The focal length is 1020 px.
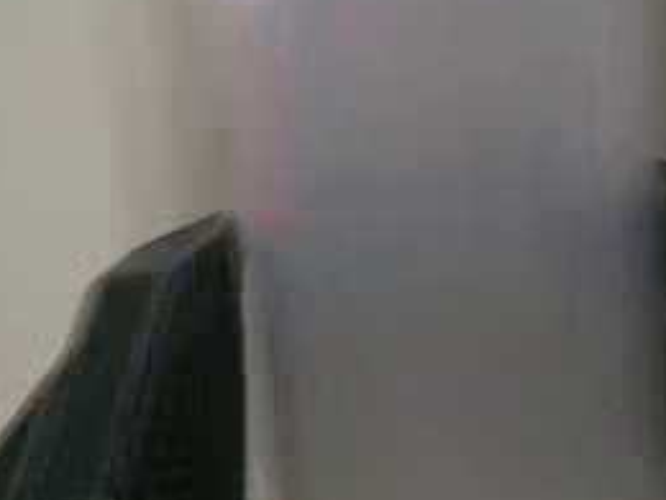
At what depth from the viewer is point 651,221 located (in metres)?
0.084

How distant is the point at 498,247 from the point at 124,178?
5.8 centimetres

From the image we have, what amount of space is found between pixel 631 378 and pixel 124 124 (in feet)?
0.226

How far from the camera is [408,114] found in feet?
0.275

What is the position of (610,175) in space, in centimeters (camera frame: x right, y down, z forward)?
(2.3, -0.6, 8.4)

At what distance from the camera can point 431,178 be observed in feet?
0.276

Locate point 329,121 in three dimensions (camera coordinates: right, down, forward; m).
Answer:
(0.000, -0.011, 0.087)

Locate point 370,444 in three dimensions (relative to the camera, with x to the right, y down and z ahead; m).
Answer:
(0.003, 0.017, 0.089)

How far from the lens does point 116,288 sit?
0.280 ft

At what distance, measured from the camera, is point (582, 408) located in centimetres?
8.5

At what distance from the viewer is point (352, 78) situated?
8.6cm

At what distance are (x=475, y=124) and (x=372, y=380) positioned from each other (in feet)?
0.078

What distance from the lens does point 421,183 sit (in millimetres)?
84

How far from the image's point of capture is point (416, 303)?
3.42 inches

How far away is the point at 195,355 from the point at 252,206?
0.050ft

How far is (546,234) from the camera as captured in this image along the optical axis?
84 mm

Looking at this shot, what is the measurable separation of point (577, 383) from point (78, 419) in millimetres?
40
